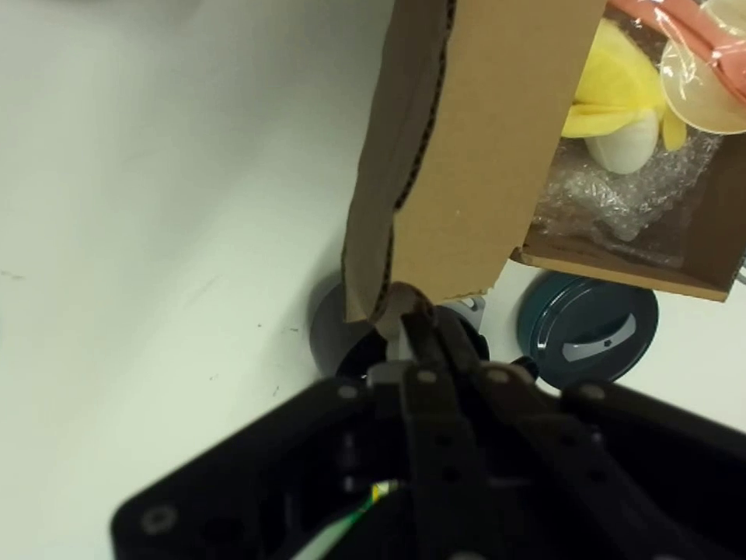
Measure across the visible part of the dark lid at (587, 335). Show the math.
Physical size ≈ 11.5 cm
Edge pixels: (517, 323), (649, 347)
Size in pixels = √((649 − 517)² + (347 − 323)²) = 134 px
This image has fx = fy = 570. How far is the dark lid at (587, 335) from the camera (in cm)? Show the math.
Depth = focal length × physical size / size in pixels = 570 × 11.5 / 134 = 48.9 cm
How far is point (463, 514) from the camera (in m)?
0.08
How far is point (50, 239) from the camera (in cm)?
39.8
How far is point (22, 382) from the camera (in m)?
0.43
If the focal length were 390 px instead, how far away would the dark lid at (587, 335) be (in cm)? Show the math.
Depth = focal length × physical size / size in pixels = 390 × 11.5 / 134 = 33.5 cm
